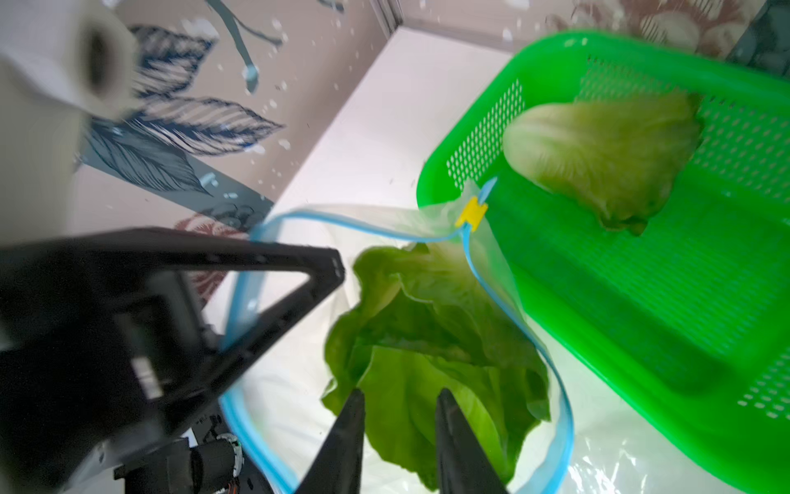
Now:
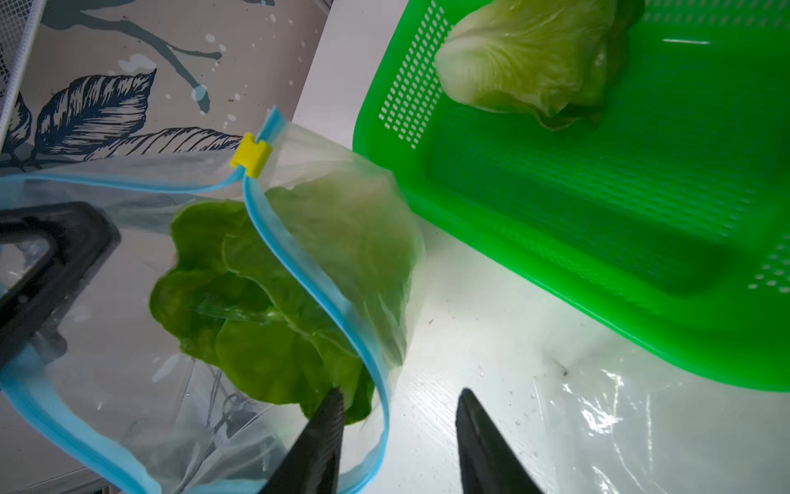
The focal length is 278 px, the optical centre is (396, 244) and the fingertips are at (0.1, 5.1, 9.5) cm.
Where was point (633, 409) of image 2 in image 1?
[630, 486]
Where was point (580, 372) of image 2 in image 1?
[586, 442]
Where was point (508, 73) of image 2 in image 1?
[580, 172]
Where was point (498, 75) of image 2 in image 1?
[570, 169]
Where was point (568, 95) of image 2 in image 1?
[631, 209]
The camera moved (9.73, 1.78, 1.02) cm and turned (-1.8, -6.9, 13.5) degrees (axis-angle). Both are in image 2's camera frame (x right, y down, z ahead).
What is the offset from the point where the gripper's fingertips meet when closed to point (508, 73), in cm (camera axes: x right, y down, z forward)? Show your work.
Same point in image 1: (580, 172)
Lens distortion: small
Without the rotation = (580, 172) rotated by (1.8, 6.9, -13.5) degrees = (609, 106)
Parallax in x = 609 − 508 = 101 px
Pixels from centre = 609 − 396 = 213 px
Depth = (focal length × move right − pixels from centre × move ahead) ÷ parallax = (278 × 9.73 − 213 × 1.02) ÷ 101 = (2704.94 − 217.26) ÷ 101 = 2487.68 ÷ 101 = 24.6 cm
Right of the camera ≈ 10.0 cm
Down from the camera ≈ -14.1 cm
Offset = (right, down, depth) − fingertips = (10.0, -14.1, 24.6) − (0.1, 5.1, 9.5) = (9.9, -19.2, 15.1) cm
Between the fingers? no
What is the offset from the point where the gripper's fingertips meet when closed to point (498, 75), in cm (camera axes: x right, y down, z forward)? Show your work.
Same point in image 1: (570, 169)
Lens distortion: small
Without the rotation = (570, 169) rotated by (1.8, 6.9, -13.5) degrees = (596, 106)
Parallax in x = 596 − 498 = 98 px
Pixels from centre = 596 − 396 = 200 px
Depth = (focal length × move right − pixels from centre × move ahead) ÷ parallax = (278 × 9.73 − 200 × 1.02) ÷ 98 = (2704.94 − 204) ÷ 98 = 2500.94 ÷ 98 = 25.5 cm
Right of the camera ≈ 9.4 cm
Down from the camera ≈ -14.5 cm
Offset = (right, down, depth) − fingertips = (9.4, -14.5, 25.5) − (0.1, 5.1, 9.5) = (9.3, -19.6, 16.0) cm
Between the fingers? no
